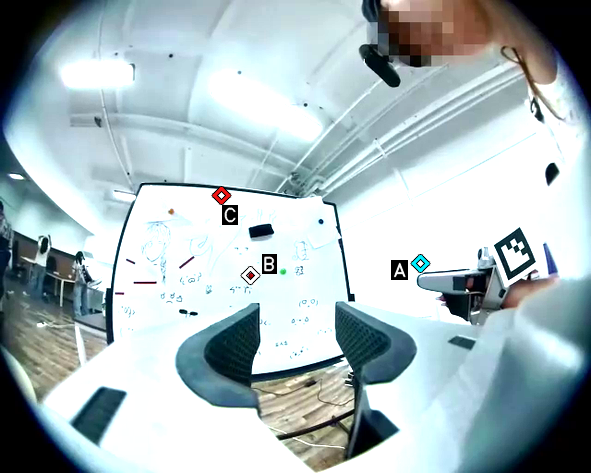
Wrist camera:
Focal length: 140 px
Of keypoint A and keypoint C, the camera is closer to keypoint C.
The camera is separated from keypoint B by 0.574 m.
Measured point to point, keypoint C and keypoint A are 2.222 m apart.
